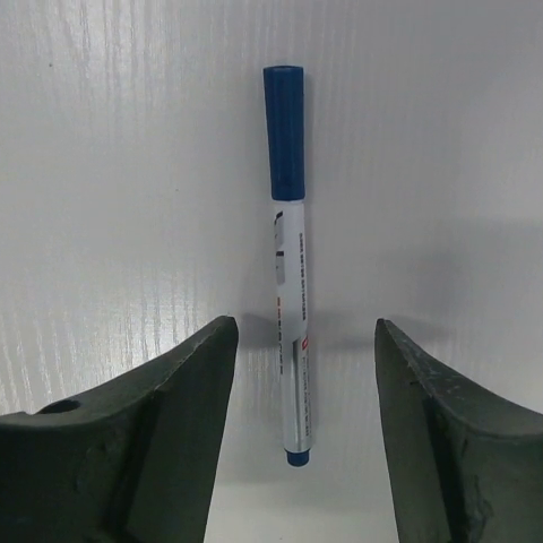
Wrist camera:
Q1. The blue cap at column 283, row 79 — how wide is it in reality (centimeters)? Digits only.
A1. 1.1

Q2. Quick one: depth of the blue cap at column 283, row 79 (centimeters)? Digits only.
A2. 13.2

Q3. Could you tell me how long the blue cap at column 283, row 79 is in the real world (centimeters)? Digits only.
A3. 4.0

